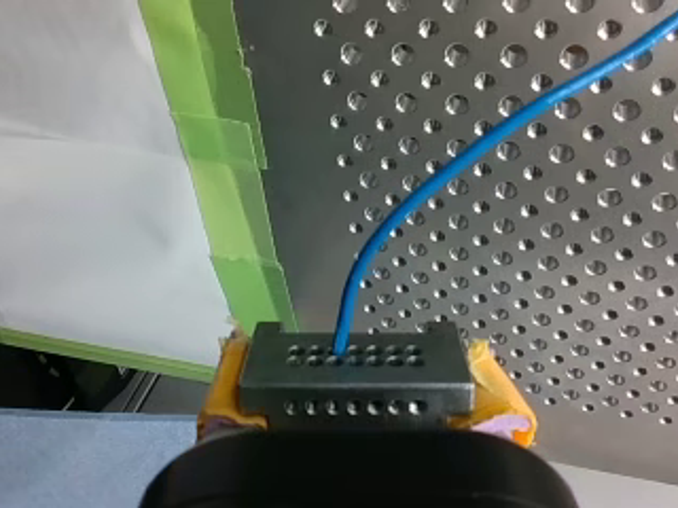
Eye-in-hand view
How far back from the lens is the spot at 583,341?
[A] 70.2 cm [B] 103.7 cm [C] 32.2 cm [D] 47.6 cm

C

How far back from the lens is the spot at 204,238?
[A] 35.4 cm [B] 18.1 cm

A

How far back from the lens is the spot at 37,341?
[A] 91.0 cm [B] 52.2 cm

B

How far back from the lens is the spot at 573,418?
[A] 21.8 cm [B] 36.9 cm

B

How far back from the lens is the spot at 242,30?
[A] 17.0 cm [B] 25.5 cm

B

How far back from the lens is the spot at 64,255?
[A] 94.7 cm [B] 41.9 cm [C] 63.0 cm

B

